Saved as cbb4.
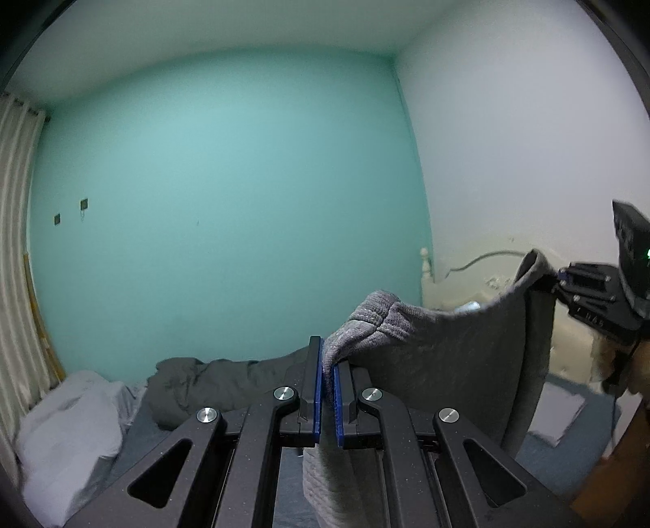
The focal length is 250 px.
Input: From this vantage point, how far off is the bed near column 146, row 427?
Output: Estimated at 0.86 m.
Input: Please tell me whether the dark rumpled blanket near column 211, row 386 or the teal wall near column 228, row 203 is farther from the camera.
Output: It would be the teal wall.
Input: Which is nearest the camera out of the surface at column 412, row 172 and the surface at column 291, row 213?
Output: Should be the surface at column 291, row 213.
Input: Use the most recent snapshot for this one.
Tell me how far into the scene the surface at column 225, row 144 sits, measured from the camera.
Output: About 1.25 m from the camera.
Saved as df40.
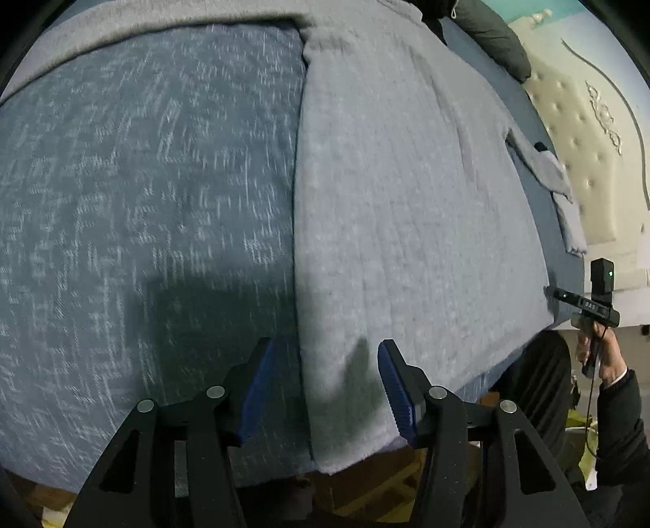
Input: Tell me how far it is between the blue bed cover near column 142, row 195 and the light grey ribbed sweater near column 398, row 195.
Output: About 0.17 m.
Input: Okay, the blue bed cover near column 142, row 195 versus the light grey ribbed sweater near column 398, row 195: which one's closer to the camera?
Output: The blue bed cover is closest.
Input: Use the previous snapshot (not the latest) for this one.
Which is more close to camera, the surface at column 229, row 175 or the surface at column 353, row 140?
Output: The nearer one is the surface at column 229, row 175.
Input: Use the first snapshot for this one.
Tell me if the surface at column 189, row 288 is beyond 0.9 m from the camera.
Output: yes
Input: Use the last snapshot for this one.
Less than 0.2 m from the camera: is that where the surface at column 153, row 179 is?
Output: yes
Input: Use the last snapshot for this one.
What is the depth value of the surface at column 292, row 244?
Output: Roughly 0.14 m from the viewpoint.
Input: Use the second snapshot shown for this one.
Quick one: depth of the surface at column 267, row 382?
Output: Estimated at 0.09 m.
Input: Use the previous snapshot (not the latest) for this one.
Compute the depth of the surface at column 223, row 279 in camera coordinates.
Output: Around 1.35 m.
